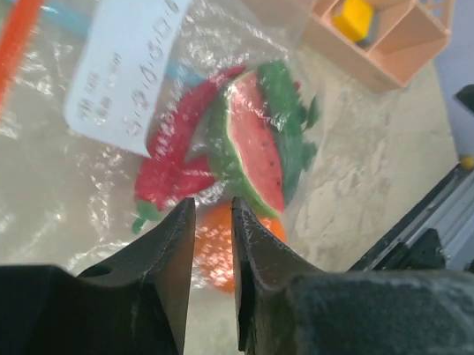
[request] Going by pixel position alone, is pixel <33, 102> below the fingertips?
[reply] No
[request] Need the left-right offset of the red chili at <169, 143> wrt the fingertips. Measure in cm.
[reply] Left: 4.1 centimeters
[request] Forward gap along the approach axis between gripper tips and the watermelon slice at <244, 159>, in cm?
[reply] Around 8.9 centimeters
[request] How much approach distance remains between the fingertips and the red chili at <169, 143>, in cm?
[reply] Around 10.8 centimeters
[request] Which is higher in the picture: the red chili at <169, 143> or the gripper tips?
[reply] The red chili at <169, 143>
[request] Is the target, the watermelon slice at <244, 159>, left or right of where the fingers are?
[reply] Right
